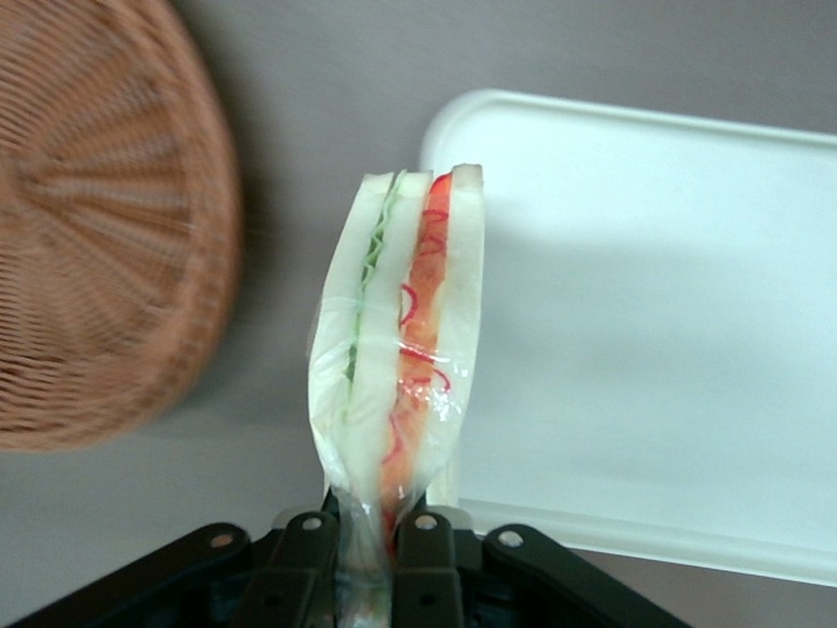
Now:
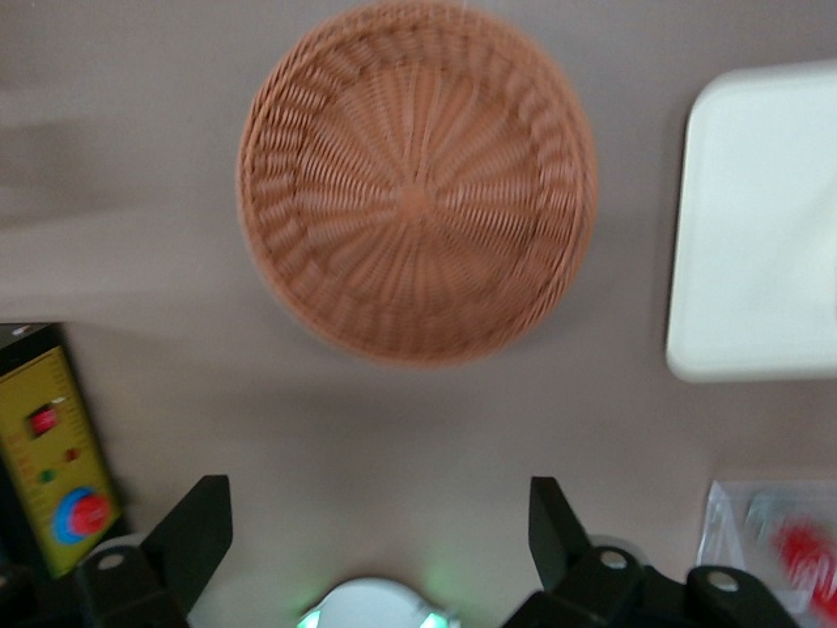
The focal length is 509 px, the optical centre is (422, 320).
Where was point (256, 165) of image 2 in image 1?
out of view
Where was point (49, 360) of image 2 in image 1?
out of view
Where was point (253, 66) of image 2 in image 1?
out of view
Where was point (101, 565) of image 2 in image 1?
on the gripper
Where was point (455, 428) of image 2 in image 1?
[93, 532]
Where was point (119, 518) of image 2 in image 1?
out of view
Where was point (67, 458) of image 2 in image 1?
out of view
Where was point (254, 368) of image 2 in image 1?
out of view
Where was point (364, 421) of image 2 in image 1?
out of view
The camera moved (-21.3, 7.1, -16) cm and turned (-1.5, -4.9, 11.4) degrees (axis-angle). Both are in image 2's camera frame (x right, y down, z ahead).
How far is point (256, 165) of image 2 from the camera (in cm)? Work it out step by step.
Same point in image 1: out of view, so can't triangulate
Depth ≈ 42.0 cm
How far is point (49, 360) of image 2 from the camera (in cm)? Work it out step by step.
Same point in image 1: out of view, so can't triangulate
Depth ≈ 52.0 cm
